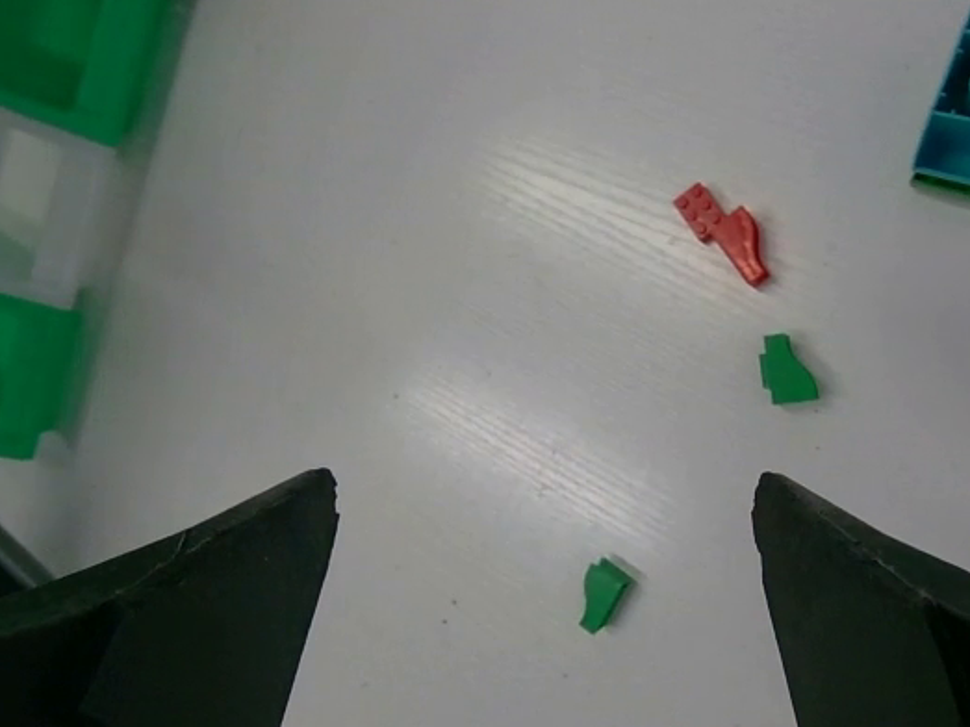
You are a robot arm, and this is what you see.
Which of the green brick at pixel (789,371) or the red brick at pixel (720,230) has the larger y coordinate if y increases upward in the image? The red brick
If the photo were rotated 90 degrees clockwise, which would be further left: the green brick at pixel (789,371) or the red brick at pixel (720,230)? The green brick
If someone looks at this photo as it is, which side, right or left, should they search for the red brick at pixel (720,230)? Right
